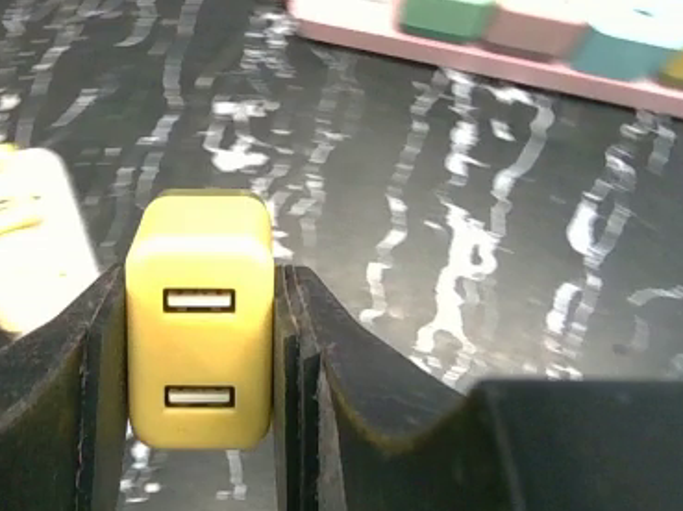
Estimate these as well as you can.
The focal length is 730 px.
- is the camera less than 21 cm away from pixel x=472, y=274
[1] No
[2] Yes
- 1
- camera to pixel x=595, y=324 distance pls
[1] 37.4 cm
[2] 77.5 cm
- 1
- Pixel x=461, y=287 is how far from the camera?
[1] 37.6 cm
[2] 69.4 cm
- 1
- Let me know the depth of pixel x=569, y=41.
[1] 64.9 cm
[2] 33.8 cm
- 2
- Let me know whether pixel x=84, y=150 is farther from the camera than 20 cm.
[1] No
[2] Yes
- 2
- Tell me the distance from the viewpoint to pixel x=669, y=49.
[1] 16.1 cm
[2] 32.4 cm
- 2
